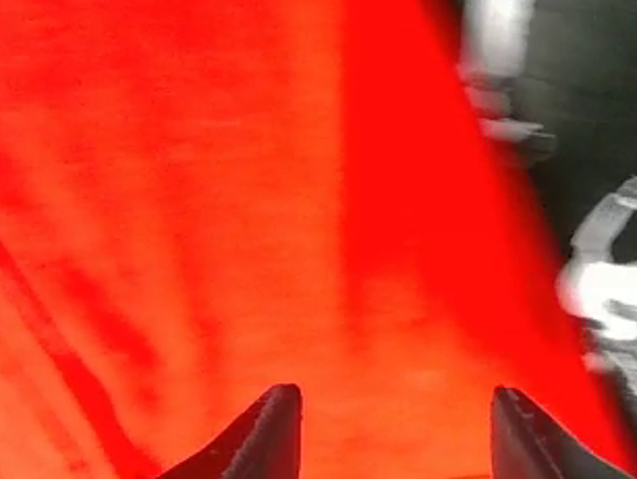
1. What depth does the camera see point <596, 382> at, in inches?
~6.7 in
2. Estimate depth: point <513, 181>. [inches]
~6.3 in
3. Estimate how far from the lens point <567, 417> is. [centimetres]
~17.6 cm
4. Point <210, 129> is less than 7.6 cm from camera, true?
No
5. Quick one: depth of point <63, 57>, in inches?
~7.5 in
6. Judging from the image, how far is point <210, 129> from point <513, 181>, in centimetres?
~6.7 cm
